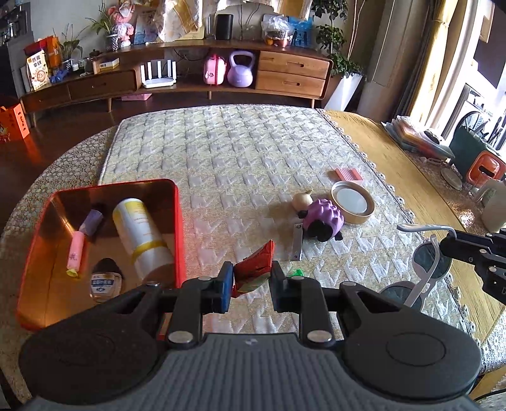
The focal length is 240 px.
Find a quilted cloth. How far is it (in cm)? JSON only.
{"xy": [237, 163], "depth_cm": 40.0}
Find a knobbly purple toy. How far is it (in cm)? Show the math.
Location: (322, 221)
Opposite edges: (312, 203), (331, 237)
Apparent size = sqrt((331 - 312)^2 + (237 - 203)^2) = 39 px
Real size ≈ 5.0 cm
Depth = focal length * real size / apparent size = 240 * 5.0 / 39 = 30.8 cm
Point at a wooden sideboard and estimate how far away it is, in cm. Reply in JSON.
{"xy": [296, 71], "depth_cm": 140.8}
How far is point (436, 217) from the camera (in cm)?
37.4
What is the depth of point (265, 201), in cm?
34.6
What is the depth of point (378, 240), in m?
0.318
